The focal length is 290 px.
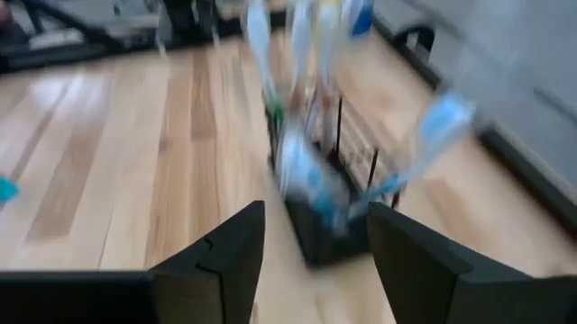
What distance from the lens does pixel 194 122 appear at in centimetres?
42.9

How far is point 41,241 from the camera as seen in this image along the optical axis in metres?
0.313

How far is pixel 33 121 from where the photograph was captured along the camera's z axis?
1.506 feet

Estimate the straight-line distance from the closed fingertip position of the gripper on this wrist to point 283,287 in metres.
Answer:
0.182

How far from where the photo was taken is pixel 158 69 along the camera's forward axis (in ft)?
1.766

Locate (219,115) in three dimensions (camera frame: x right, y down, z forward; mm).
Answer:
(-103, -71, 435)

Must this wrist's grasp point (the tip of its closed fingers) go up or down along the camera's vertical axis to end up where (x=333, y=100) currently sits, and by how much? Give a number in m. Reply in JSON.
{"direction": "up", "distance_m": 0.078}

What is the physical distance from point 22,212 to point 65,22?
1.208 ft

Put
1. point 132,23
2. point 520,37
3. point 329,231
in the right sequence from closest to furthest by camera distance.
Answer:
1. point 329,231
2. point 132,23
3. point 520,37

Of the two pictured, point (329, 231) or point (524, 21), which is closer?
point (329, 231)

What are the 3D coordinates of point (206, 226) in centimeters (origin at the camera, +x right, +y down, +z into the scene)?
(-8.7, 6.7, 31.2)

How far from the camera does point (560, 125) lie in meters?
1.580

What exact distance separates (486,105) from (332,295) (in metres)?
1.916

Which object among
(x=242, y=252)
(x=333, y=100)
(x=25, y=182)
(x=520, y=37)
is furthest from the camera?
(x=520, y=37)

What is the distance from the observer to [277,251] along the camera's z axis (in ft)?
0.944

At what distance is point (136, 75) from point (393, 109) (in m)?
0.449

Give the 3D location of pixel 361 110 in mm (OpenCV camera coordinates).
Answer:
(105, -77, 423)

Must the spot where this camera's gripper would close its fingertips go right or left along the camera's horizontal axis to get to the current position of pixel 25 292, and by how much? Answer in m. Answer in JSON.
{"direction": "left", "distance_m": 0.043}

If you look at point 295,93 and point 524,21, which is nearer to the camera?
point 295,93

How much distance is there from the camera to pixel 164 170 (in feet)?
1.214

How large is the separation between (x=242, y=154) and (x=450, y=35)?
2557 millimetres

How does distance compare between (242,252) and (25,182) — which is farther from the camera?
(25,182)

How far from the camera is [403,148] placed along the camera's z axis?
367 millimetres

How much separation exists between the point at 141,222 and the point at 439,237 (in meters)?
0.319

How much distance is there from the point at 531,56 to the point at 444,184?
241.8 cm

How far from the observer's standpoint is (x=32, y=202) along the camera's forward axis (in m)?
0.348

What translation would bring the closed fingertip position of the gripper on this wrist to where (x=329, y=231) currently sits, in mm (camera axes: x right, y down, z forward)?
(24, 39, 138)
